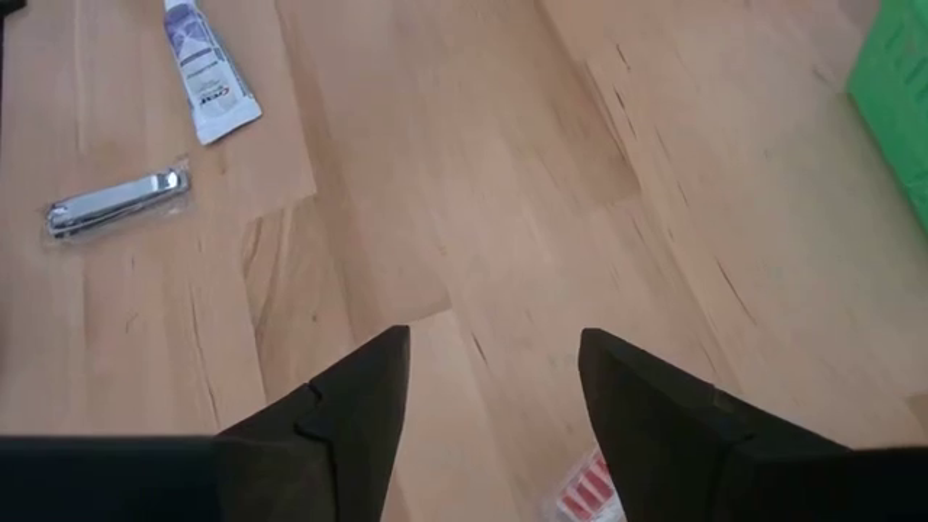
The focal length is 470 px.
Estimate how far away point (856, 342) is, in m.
0.167
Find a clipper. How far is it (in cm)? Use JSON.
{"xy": [118, 203], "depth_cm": 24.4}
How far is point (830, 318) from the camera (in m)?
0.170
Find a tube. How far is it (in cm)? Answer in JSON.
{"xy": [210, 65], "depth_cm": 25.7}
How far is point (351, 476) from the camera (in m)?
0.067
